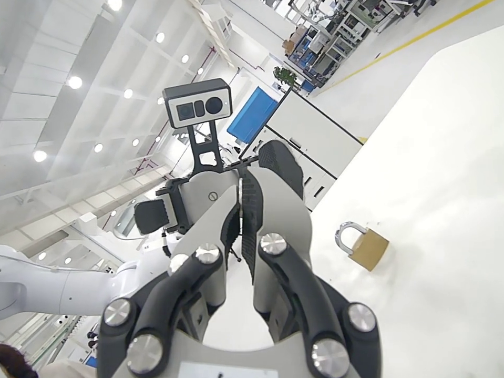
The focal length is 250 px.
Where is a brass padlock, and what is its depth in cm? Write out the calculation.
Location: (364, 246)
Opposite edges: (349, 258), (369, 228)
Size in the image = √((369 - 349)² + (258 - 228)²) = 36 px
Real size ≈ 4.2 cm
Distance from the camera = focal length × real size / size in the image = 250 × 4.2 / 36 = 29.2 cm
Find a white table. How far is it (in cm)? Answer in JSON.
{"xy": [465, 157], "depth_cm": 26.1}
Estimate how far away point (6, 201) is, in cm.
358.2
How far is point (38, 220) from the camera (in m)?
4.293
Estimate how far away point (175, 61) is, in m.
5.261
